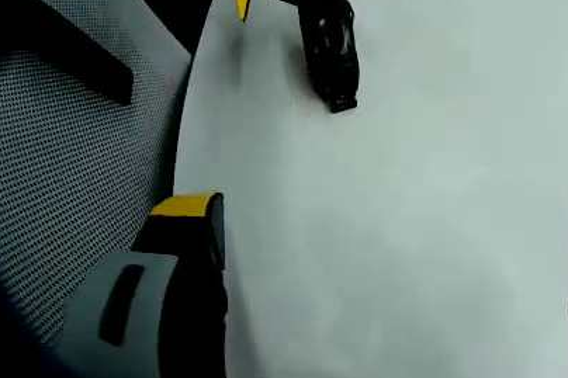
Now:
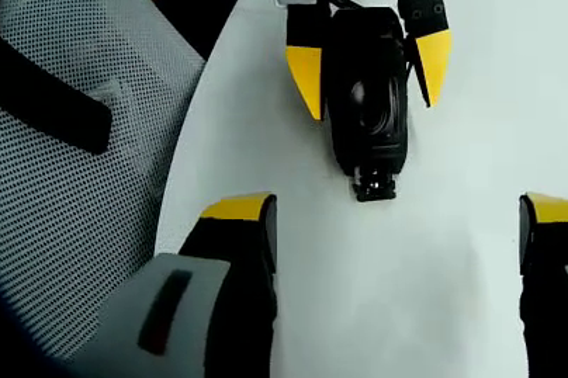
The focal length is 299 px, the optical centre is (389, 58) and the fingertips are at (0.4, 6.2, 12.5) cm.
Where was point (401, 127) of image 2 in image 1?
[353, 54]
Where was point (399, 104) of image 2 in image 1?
[350, 40]
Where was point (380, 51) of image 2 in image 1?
[333, 2]
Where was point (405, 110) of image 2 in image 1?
[354, 48]
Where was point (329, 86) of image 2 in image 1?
[302, 30]
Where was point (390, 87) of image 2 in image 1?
[342, 25]
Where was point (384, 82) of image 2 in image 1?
[338, 20]
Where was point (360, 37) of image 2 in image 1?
out of view
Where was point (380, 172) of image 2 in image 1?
[344, 85]
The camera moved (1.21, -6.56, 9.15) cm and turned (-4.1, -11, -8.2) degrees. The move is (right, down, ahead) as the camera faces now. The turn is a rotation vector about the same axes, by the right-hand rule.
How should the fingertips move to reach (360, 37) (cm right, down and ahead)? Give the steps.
Match in image 1: out of view, so can't triangulate
Depth by eye ≈ 15.3 cm
Right of the camera = (x − centre x) × depth ÷ focal length = (360 − 389) × 15.3 ÷ 299 = -1.5 cm
Down from the camera = (y − centre y) × depth ÷ focal length = (37 − 58) × 15.3 ÷ 299 = -1.1 cm
Offset = (right, down, depth) − fingertips = (-1.5, -1.1, 15.3) − (0.4, 6.2, 12.5) = (-1.9, -7.3, 2.8) cm
Would closing now pinch that exact spot? no
